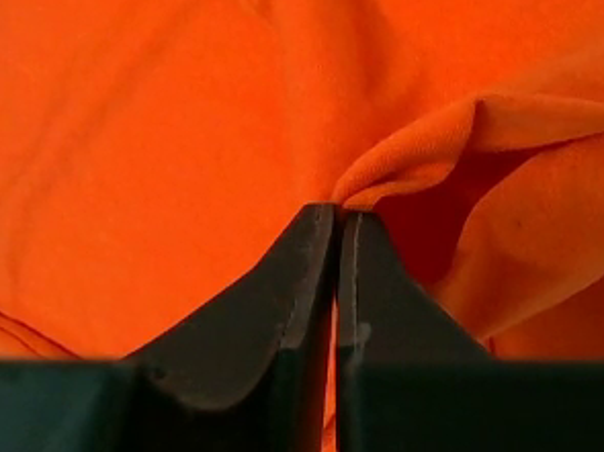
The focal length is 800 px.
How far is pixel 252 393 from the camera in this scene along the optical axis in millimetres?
68

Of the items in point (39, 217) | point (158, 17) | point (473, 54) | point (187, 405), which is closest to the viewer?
point (187, 405)

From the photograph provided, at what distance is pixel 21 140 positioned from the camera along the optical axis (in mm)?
325

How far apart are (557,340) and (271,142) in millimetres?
106

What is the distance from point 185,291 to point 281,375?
0.22 meters

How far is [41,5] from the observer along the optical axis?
30.2 cm

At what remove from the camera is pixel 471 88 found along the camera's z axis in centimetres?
20.2

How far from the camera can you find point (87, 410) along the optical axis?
3.8cm

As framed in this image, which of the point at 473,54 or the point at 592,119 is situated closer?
the point at 592,119

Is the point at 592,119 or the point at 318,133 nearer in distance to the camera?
the point at 592,119

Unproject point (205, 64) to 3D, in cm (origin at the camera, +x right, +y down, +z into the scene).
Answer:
(-3.1, -5.3, 26.0)

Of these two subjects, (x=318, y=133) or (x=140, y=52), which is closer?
(x=318, y=133)

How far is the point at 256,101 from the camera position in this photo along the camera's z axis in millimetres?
251

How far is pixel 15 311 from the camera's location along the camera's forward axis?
36.4 cm

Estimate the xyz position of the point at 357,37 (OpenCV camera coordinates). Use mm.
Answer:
(15, -50, 209)

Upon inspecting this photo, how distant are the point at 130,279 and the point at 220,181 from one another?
0.07 metres

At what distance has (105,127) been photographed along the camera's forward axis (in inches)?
11.61

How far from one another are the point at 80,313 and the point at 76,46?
110mm

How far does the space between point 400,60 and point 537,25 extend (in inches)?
1.47

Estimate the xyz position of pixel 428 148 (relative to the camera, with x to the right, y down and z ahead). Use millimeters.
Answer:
(24, -14, 147)

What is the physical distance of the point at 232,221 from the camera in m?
0.27

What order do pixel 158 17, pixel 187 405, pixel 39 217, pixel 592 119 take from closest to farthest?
pixel 187 405 < pixel 592 119 < pixel 158 17 < pixel 39 217
